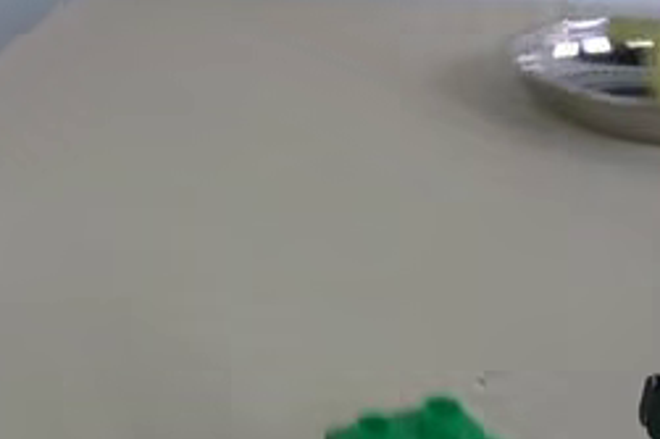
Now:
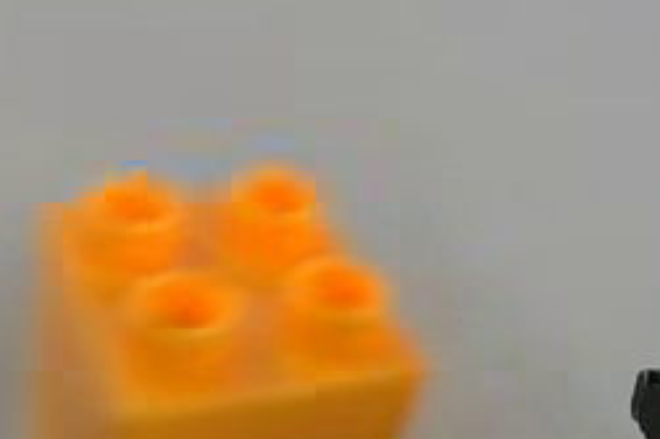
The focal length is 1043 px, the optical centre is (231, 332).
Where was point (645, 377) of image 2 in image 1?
on the gripper
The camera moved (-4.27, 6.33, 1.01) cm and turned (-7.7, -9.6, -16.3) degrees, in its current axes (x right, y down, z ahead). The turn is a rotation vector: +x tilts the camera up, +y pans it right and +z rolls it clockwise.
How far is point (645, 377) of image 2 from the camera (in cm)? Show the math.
Match in image 1: it moves with the camera, so can't triangulate
Estimated depth ≈ 10.3 cm
